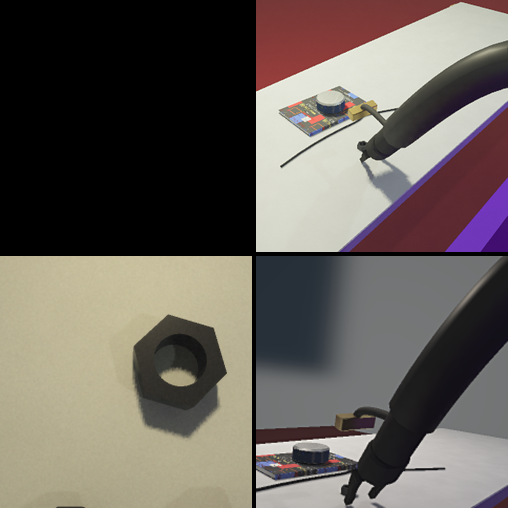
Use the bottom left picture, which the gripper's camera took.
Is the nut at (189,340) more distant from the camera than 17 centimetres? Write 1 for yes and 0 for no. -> 0
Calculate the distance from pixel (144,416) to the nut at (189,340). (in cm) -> It's about 2.9 centimetres.
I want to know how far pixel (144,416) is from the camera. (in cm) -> Maybe 12.2 centimetres.
